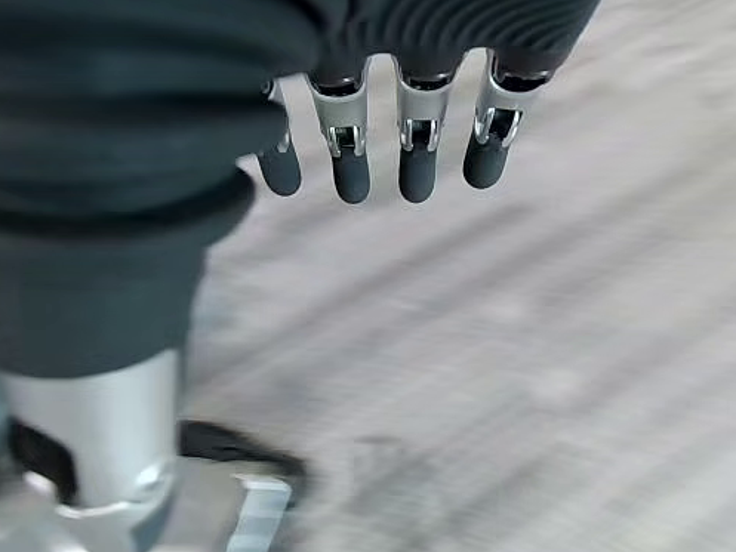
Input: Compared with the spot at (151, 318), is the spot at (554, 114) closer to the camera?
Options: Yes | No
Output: No
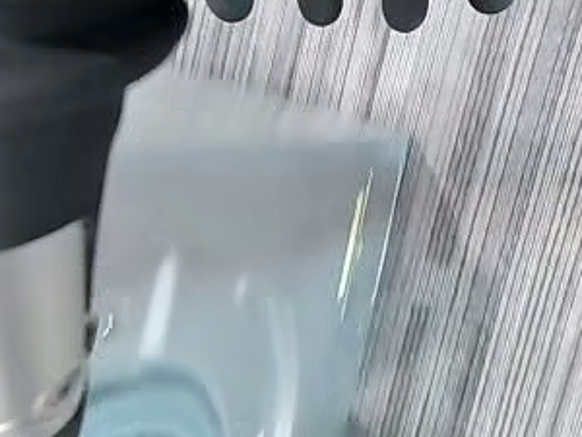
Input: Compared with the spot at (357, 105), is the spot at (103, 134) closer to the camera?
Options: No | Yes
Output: Yes
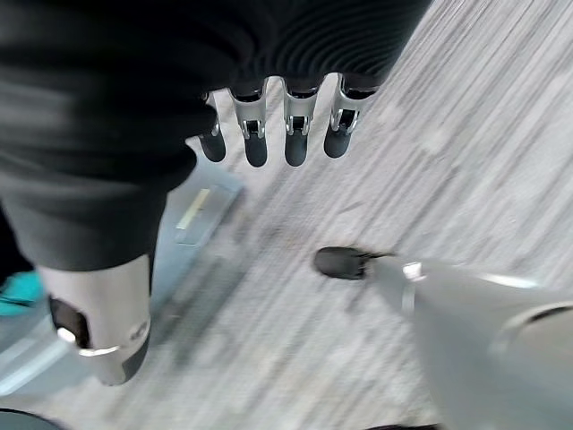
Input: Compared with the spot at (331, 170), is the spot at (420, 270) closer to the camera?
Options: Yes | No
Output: Yes
